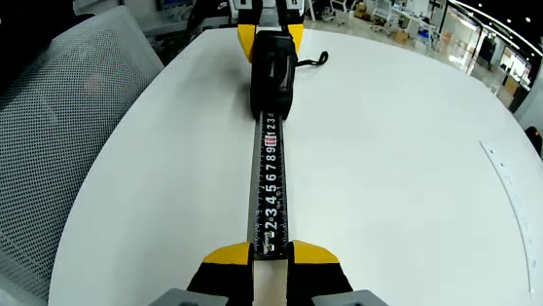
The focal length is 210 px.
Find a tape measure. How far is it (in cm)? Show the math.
Position in the image: (270, 170)
Edge pixels: (251, 186), (286, 185)
Apparent span = √((286 - 251)² + (186 - 185)²) = 35 px
Actual span ≈ 2.6 cm
Depth = focal length × actual span / apparent span = 210 × 2.6 / 35 = 15.6 cm
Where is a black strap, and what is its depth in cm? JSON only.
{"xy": [323, 57], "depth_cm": 34.8}
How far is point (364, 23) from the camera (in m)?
3.53
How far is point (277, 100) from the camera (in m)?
0.21
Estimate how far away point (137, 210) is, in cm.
13.7
